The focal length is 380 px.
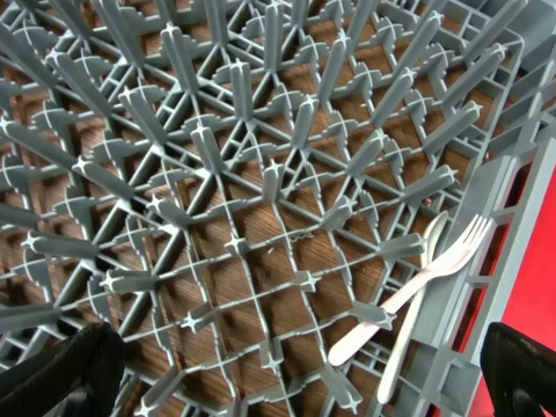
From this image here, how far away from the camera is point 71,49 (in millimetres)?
336

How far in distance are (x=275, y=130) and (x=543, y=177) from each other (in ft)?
0.675

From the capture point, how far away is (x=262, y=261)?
321 millimetres

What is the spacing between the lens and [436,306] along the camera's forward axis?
0.279 m

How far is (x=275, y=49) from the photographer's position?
30.8 cm

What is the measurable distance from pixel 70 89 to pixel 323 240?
259 millimetres

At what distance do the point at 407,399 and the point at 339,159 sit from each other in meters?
0.200

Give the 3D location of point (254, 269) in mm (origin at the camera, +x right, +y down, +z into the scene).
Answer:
(-20, 51, 320)

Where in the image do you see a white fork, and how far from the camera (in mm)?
(467,241), 268 mm

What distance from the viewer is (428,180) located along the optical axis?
265mm

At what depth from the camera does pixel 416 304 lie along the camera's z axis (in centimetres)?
29.1

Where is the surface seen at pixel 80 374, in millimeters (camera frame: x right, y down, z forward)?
(-42, 35, 82)

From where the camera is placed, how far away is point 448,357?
0.783 feet

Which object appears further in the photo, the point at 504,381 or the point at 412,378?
the point at 412,378

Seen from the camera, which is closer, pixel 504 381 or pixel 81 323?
pixel 504 381

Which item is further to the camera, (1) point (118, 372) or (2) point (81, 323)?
(2) point (81, 323)

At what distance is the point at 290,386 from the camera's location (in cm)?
29.5

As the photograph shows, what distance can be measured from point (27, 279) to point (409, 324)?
30.4 cm
